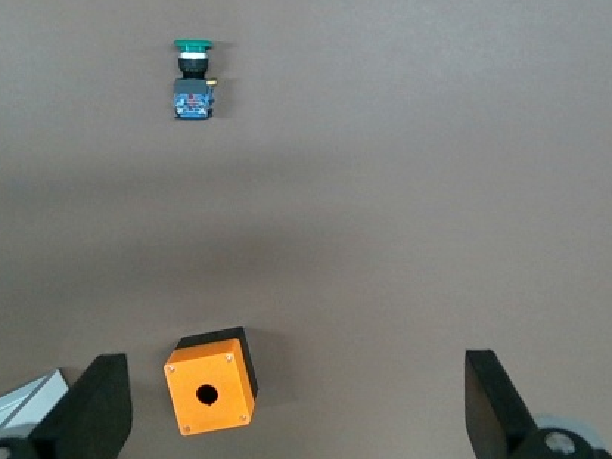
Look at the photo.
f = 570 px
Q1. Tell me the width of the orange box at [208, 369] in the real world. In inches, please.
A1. 3.4 inches

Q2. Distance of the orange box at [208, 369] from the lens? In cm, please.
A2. 56.5 centimeters

